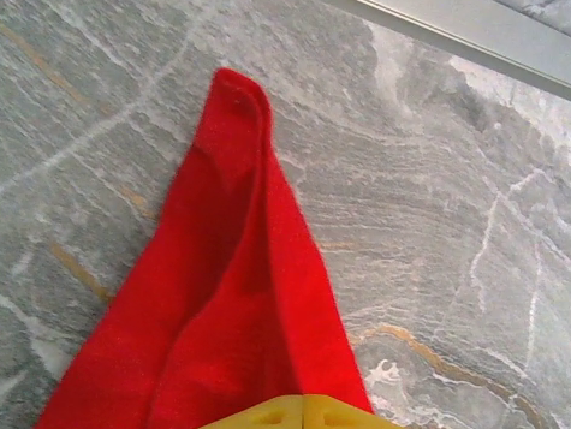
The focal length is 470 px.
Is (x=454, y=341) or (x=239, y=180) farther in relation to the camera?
(x=454, y=341)

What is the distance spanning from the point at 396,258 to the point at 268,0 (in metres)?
0.08

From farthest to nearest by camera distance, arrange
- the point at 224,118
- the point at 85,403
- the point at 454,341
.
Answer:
the point at 454,341, the point at 224,118, the point at 85,403

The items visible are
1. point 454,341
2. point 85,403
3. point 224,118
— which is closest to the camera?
point 85,403

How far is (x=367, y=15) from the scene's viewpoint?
5.68 inches

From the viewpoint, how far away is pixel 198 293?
10.7 centimetres

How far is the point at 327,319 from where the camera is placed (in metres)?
0.12

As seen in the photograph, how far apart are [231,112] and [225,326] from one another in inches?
2.02

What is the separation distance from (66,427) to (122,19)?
0.294ft

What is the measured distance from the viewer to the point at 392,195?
0.14 metres

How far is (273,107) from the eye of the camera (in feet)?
0.40

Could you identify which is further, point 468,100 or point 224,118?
point 468,100

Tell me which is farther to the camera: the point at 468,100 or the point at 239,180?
the point at 468,100

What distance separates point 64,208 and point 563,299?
157 millimetres

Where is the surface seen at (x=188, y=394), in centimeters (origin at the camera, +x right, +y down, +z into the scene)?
(-2.1, 4.0, 10.1)

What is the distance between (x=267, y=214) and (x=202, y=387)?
0.138 feet

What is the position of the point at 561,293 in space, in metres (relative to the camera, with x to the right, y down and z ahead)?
(0.095, 0.027, 0.158)

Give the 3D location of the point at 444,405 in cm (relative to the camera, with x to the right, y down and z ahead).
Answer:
(4.7, 5.7, 13.5)

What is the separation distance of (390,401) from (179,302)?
0.219 ft

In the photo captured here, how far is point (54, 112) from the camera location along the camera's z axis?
0.10 metres

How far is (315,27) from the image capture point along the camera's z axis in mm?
130

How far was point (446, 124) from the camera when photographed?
14.4 centimetres

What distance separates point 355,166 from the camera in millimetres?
131
